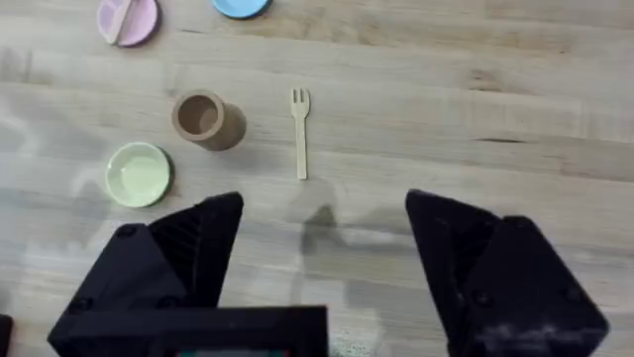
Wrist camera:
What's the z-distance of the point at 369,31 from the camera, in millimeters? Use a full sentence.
The depth of the point at 369,31 is 448 millimeters.
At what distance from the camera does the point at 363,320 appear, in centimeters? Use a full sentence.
In camera coordinates, the point at 363,320 has a depth of 40.9 centimeters.
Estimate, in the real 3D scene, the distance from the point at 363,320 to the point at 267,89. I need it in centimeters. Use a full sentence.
Between the point at 363,320 and the point at 267,89, the distance is 29.5 centimeters.
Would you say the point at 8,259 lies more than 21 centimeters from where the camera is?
Yes
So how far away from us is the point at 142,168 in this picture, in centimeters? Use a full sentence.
From the lens, the point at 142,168 is about 44.1 centimeters away.
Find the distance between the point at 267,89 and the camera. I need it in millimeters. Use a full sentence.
The camera is separated from the point at 267,89 by 447 millimeters.
